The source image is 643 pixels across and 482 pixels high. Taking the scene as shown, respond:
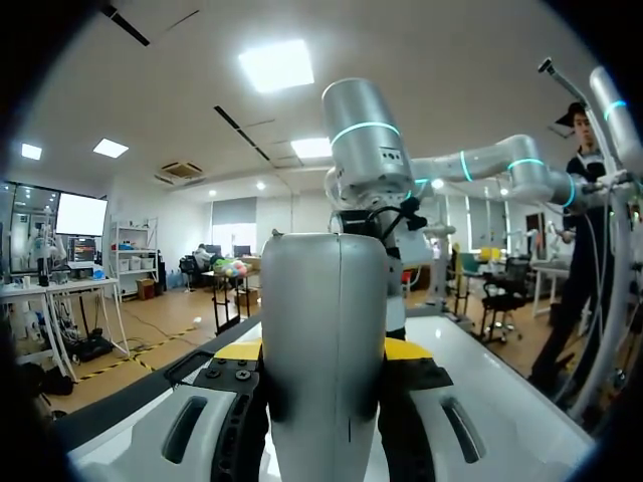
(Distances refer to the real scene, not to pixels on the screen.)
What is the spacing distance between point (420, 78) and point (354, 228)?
7.280ft

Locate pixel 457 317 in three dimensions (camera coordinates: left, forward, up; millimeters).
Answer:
(-1311, 1764, -696)

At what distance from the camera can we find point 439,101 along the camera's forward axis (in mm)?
1724

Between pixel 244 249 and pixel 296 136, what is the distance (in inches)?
120.69

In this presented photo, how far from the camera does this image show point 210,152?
283.0 cm

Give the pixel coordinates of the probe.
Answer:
(327, 341)

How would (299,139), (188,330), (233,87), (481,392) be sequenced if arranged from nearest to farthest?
(481,392), (233,87), (188,330), (299,139)

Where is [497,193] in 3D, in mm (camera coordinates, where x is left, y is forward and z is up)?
(-4254, 3899, 1374)

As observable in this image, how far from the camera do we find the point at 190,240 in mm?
4797

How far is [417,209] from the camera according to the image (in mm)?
201

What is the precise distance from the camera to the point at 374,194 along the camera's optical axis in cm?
22.9

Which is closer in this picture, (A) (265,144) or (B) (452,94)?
(B) (452,94)

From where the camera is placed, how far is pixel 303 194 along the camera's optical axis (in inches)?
196.01

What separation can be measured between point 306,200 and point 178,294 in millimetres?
3690

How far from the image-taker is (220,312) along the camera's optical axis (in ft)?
9.125

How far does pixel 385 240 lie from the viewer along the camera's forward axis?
213mm

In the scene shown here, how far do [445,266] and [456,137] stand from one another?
1.982m

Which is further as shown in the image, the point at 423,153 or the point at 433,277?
the point at 423,153
